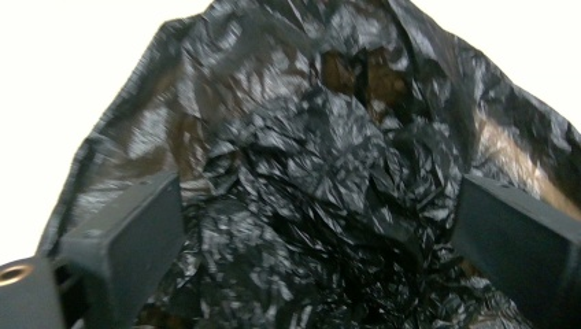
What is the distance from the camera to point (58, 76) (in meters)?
0.184

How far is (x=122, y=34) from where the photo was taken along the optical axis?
7.94 inches

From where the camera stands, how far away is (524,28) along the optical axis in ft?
0.719

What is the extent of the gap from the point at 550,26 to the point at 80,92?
0.329 m

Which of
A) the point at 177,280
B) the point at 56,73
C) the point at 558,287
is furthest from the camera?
the point at 56,73

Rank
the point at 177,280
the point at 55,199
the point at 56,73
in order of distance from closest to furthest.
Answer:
the point at 177,280, the point at 55,199, the point at 56,73

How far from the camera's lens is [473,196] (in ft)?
0.266

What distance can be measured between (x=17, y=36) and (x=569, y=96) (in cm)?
36.4

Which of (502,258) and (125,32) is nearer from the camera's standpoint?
(502,258)

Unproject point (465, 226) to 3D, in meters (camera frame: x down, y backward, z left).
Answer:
(0.018, -0.085, -0.050)

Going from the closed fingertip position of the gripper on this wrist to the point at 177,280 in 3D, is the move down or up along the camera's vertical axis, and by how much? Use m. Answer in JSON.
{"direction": "down", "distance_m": 0.039}

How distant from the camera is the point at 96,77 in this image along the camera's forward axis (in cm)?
18.4

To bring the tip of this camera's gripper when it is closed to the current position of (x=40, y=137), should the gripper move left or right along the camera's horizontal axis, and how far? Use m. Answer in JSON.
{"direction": "left", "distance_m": 0.148}

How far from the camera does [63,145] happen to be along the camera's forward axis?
0.162m

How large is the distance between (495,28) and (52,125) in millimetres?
301

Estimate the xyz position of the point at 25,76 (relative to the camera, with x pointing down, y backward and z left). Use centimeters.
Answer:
(-5.5, -18.3, 16.4)

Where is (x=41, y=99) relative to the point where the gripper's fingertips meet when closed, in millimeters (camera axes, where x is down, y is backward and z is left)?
(-45, -63, 156)

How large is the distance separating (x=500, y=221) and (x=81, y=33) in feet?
0.834

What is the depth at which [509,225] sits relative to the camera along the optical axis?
7.1cm

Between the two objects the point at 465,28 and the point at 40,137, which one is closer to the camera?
the point at 40,137

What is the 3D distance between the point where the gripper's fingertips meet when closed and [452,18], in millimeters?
195

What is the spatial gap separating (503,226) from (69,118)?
0.685 ft

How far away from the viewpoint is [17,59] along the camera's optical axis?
18.9cm

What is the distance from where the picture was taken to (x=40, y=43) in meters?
0.196

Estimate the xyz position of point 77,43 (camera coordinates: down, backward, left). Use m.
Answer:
(-0.081, -0.197, 0.142)

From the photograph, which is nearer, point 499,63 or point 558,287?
point 558,287
